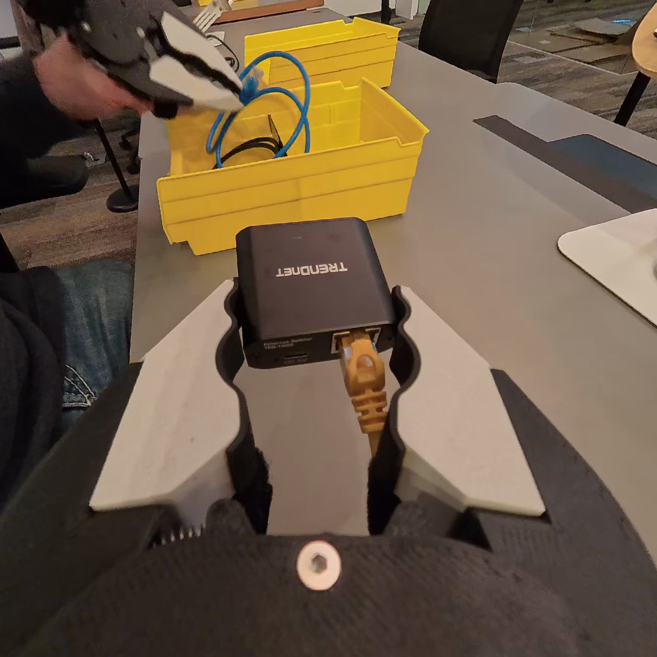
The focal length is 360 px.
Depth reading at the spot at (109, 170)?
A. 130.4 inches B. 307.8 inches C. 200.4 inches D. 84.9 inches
D

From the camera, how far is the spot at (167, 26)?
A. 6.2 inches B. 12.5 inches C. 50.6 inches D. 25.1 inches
B

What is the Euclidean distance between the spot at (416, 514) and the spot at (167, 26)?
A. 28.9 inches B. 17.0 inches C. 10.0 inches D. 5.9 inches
B

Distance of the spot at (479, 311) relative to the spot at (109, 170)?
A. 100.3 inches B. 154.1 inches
A

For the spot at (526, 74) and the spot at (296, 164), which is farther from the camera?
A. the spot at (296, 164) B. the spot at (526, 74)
B

